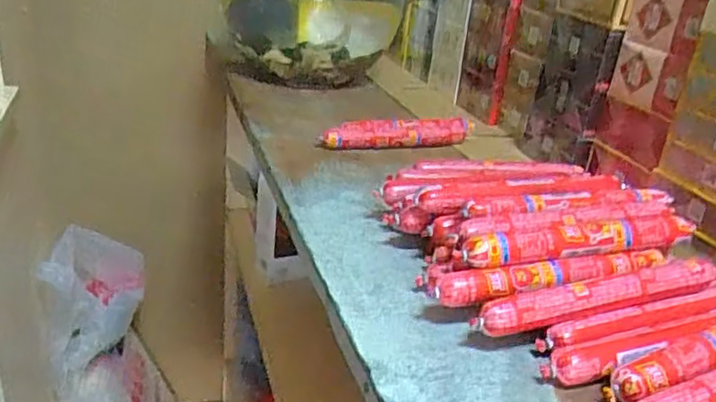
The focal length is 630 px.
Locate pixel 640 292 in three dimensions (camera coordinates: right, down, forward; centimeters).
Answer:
(16.6, 5.4, 36.9)

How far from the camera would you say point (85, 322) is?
3.297 feet

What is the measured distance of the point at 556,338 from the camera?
34.4cm

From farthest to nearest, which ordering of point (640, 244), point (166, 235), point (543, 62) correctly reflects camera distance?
point (166, 235) → point (543, 62) → point (640, 244)

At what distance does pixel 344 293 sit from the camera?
38.8cm

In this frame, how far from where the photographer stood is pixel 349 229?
46.7 cm

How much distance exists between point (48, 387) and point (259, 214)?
0.415m

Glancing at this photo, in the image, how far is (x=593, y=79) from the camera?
59.4cm

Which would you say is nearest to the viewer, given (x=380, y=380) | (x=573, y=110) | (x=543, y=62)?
(x=380, y=380)

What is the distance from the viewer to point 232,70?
849 mm

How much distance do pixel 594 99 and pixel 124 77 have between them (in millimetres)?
818

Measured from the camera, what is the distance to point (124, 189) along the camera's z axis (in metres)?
1.294

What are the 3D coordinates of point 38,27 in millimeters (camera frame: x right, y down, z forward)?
(-525, -285, 1054)

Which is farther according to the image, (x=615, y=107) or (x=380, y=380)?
(x=615, y=107)

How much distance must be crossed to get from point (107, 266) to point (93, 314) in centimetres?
8.0

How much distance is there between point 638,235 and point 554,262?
0.065m

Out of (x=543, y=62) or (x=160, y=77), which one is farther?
(x=160, y=77)

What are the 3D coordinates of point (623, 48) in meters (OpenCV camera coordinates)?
(0.235, -0.135, 0.563)

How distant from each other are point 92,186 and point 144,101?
0.862ft

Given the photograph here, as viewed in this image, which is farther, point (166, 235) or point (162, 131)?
point (166, 235)

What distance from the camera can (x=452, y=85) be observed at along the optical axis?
87.6cm

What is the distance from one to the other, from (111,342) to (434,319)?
864mm

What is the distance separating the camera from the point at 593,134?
597 millimetres
